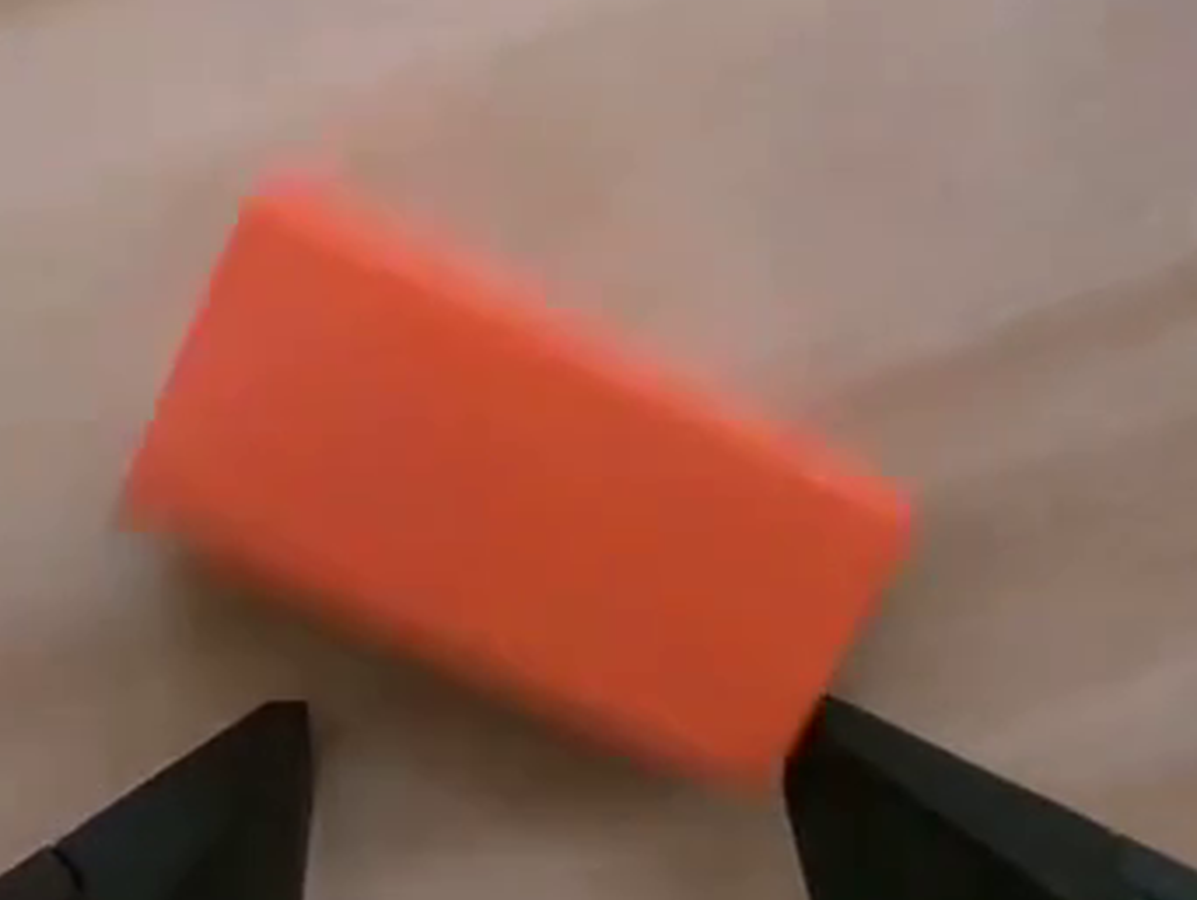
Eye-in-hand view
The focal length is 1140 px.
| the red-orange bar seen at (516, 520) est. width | 1 in |
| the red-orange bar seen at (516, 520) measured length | 2 in |
